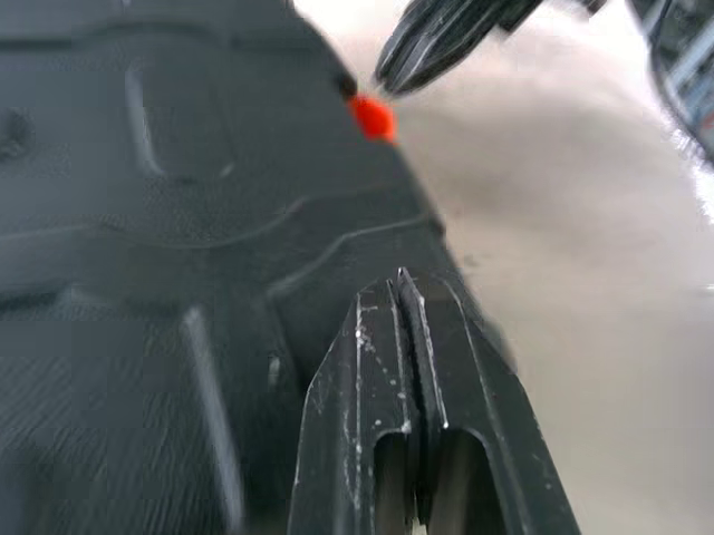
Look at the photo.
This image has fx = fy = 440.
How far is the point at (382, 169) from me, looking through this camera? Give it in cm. 13.7
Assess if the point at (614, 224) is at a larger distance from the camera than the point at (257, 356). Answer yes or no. yes
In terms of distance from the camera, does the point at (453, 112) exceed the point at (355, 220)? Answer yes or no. yes
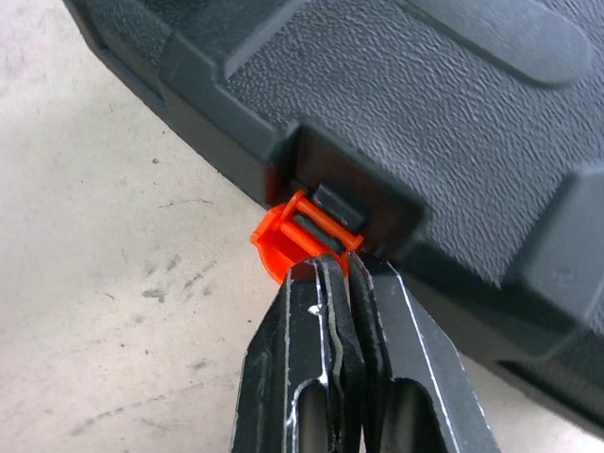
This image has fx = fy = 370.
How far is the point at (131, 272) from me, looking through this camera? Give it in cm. 14.4
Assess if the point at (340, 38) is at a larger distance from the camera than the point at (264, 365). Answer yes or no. yes
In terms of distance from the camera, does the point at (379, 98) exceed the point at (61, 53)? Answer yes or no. no
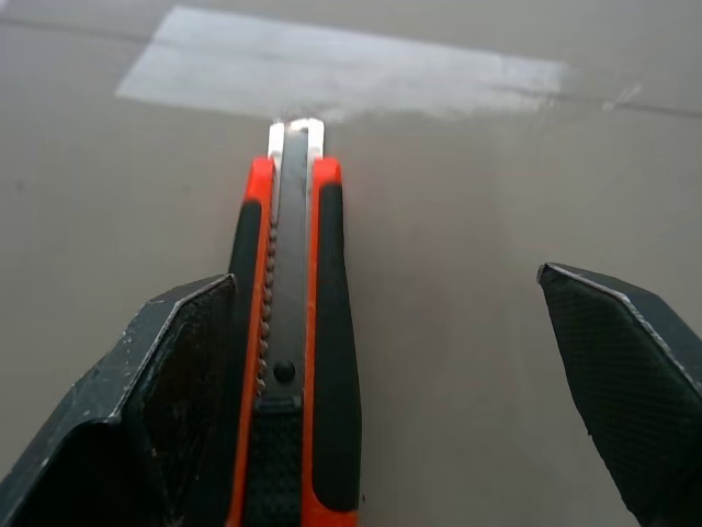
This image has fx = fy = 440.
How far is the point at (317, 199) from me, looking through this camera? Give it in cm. 11.7
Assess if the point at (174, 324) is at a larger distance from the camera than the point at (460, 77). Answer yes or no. no
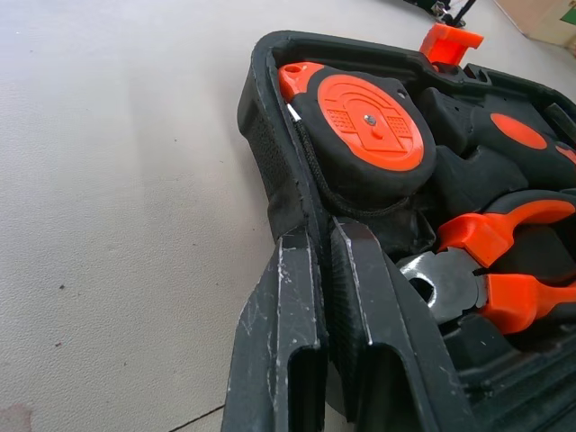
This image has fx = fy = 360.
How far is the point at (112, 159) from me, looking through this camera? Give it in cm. 12.3
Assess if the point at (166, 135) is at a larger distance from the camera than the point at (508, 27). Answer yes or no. no
